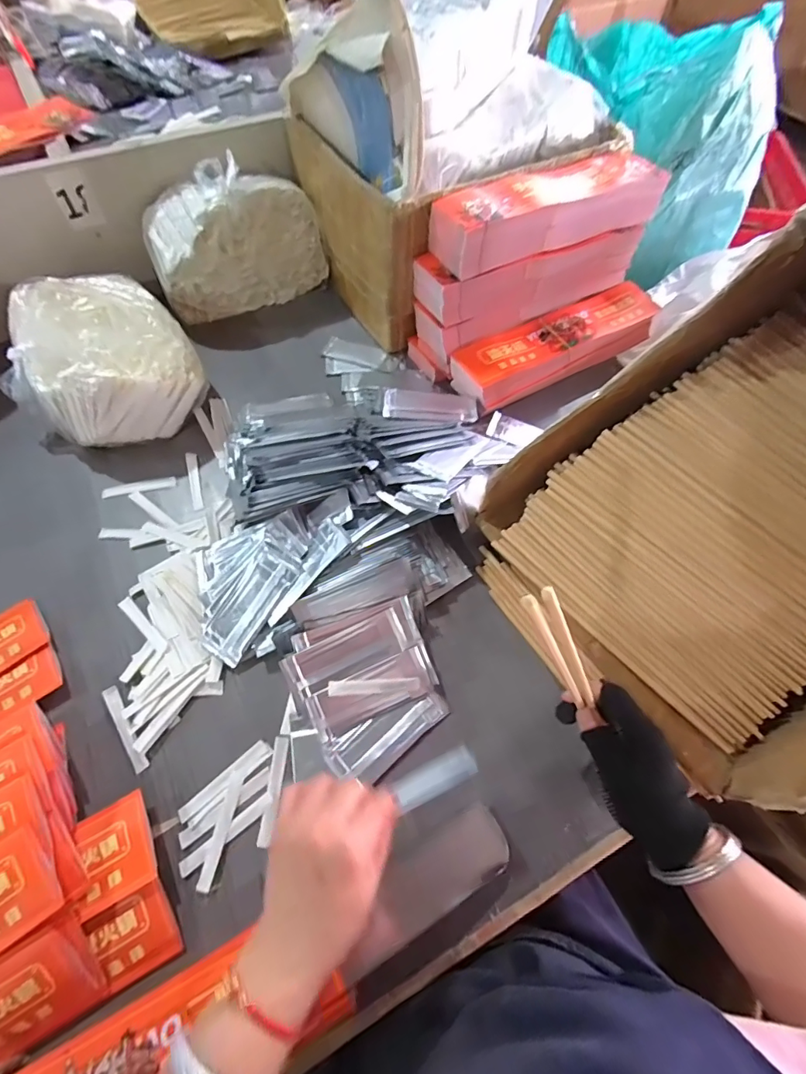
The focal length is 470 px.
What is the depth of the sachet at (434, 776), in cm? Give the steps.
Endpoints: (395, 800), (474, 757)
Real size ≈ 7.7 cm
Size in pixels = √((474 - 395)² + (800 - 757)²) = 90 px
Distance = focal length · real size / size in pixels = 470 · 7.7 / 90 = 40.2 cm
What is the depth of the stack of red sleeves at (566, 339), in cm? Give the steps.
Endpoints: (453, 389), (657, 307)
Real size ≈ 33.3 cm
Size in pixels = √((657 - 453)² + (389 - 307)²) = 220 px
Distance = focal length · real size / size in pixels = 470 · 33.3 / 220 = 71.1 cm
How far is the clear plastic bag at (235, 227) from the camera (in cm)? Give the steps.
Endpoints: (152, 265), (313, 208)
Real size ≈ 26.3 cm
Size in pixels = √((313 - 152)² + (265 - 208)²) = 171 px
Distance = focal length · real size / size in pixels = 470 · 26.3 / 171 = 72.3 cm
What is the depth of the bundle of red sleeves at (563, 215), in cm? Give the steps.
Endpoints: (428, 245), (668, 172)
Real size ≈ 33.2 cm
Size in pixels = √((668 - 428)² + (245 - 172)²) = 251 px
Distance = focal length · real size / size in pixels = 470 · 33.2 / 251 = 62.2 cm
